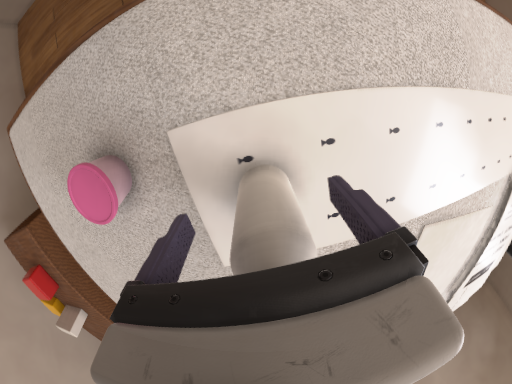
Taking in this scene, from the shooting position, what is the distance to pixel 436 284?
494 mm

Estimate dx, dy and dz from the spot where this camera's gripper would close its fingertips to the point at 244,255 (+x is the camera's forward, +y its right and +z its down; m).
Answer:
(-0.014, -0.009, 0.033)

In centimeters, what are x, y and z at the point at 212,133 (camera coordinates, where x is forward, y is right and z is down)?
(25.1, -5.6, -7.5)

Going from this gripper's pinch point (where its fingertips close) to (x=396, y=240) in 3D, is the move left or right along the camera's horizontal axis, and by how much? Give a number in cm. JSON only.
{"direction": "right", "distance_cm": 4.6}

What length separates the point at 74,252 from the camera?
1.193 ft

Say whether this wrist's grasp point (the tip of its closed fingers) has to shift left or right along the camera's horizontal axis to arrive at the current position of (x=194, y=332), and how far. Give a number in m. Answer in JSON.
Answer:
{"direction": "left", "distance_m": 0.019}

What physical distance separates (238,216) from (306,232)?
0.065 m

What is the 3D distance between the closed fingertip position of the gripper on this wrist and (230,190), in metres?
0.143

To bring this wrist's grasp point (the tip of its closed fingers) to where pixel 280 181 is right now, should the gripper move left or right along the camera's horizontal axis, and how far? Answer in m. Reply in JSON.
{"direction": "right", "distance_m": 0.026}

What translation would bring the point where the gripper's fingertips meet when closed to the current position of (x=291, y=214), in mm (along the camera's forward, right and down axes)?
(11, 28, 7)

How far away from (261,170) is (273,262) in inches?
5.59

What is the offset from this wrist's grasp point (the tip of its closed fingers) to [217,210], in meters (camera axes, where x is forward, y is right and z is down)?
(0.153, -0.060, 0.017)

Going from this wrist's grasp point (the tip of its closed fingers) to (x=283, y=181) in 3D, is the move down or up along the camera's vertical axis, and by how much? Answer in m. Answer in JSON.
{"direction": "up", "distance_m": 0.023}

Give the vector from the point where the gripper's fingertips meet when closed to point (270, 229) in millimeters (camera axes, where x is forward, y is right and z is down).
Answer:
(-11, 9, 15)

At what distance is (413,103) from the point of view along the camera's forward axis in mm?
228

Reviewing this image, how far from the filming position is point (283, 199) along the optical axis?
184 millimetres

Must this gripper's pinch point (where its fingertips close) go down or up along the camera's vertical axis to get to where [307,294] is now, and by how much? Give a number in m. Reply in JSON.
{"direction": "down", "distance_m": 0.017}

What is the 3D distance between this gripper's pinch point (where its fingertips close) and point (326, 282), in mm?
103

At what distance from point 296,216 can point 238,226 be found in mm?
49

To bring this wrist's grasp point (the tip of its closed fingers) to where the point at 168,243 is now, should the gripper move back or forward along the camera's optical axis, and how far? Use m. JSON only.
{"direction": "back", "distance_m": 0.033}
